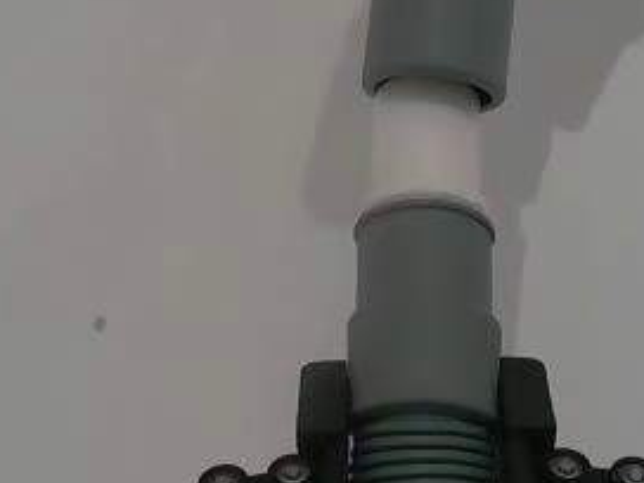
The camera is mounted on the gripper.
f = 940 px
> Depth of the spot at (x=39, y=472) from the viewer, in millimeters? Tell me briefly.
About 300 millimeters.
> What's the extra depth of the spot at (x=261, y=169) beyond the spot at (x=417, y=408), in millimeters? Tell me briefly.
Roughly 154 millimeters.
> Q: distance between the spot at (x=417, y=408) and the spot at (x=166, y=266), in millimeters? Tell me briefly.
Estimated: 172 millimeters.
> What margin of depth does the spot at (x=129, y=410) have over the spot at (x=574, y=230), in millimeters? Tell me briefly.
It's 55 millimeters deeper.
